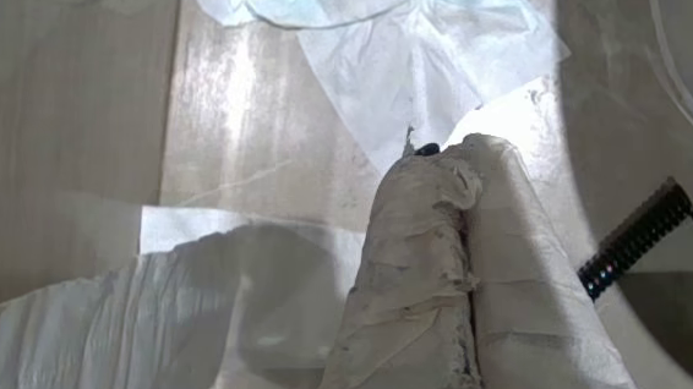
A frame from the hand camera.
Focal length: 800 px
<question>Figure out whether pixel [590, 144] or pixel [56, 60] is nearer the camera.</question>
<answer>Pixel [56, 60].</answer>
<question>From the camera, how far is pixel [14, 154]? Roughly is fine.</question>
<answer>~0.37 metres.</answer>
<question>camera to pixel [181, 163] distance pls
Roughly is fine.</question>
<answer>~0.59 metres.</answer>
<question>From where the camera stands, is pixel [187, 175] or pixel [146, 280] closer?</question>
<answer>Pixel [146, 280].</answer>
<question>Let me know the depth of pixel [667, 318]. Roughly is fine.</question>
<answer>~0.58 metres.</answer>
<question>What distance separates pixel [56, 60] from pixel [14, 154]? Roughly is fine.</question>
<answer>~0.06 metres.</answer>
